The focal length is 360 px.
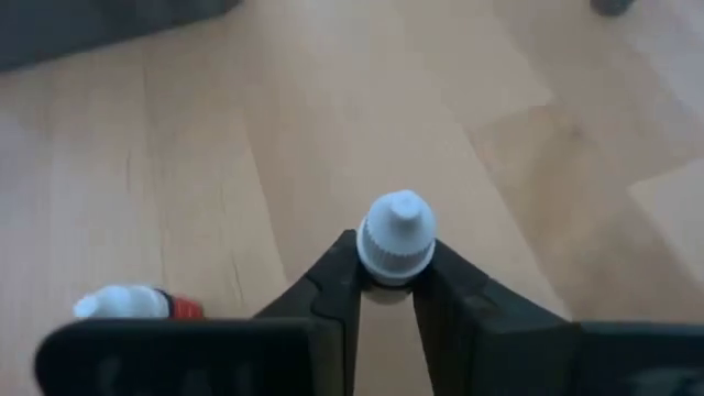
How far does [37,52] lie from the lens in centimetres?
19.0

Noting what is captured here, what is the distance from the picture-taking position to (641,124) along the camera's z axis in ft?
0.516

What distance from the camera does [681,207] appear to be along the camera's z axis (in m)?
0.140

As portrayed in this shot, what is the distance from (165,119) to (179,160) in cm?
2.7

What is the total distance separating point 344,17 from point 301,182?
0.105 metres

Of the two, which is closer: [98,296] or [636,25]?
[98,296]

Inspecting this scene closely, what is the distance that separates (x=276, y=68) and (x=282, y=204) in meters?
0.079

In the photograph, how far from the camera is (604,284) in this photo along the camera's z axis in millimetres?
130

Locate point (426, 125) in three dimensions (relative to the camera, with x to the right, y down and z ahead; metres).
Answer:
(0.034, -0.033, 0.165)

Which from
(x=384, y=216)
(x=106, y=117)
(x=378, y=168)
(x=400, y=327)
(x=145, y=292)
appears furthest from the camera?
(x=106, y=117)

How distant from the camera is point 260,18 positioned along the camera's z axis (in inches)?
8.03

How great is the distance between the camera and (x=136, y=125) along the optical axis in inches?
6.98

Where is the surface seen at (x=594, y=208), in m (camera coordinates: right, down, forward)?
(0.098, 0.004, 0.143)

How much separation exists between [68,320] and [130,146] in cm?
8.1

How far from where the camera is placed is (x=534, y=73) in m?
0.174

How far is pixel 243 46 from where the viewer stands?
0.195m

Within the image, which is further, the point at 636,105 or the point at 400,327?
the point at 636,105
